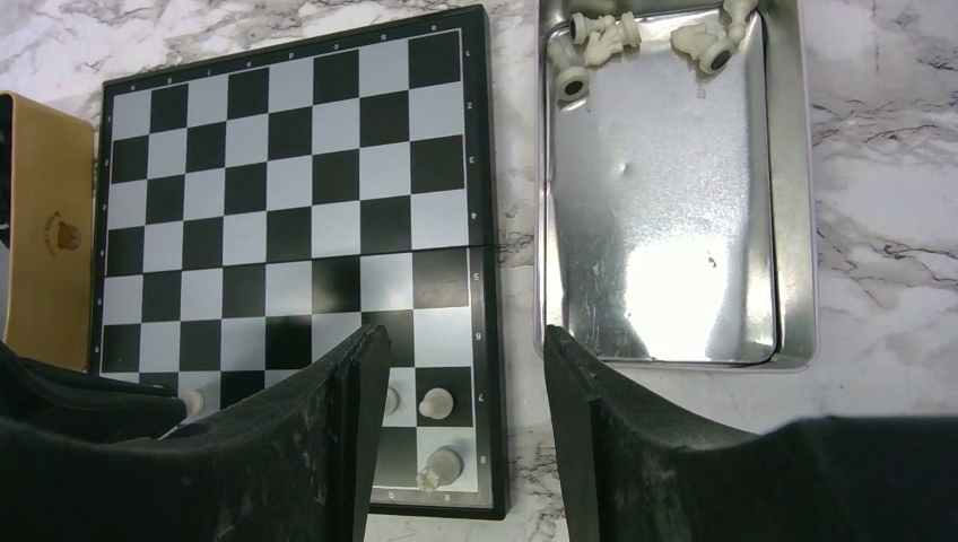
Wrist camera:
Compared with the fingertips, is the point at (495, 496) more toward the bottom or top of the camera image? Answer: bottom
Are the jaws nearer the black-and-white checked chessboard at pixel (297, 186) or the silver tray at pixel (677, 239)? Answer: silver tray
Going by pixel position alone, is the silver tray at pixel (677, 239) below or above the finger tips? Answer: above
